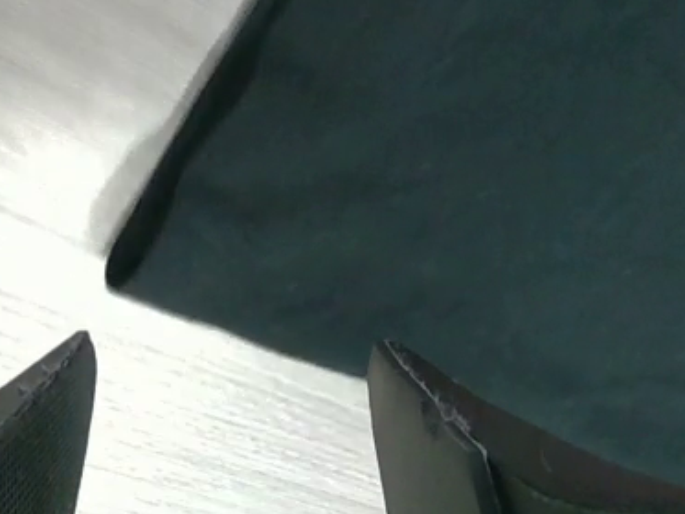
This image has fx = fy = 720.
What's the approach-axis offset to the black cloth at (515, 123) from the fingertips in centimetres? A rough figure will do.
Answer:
roughly 10 centimeters
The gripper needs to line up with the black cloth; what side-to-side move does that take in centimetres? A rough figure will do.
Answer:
9 centimeters right
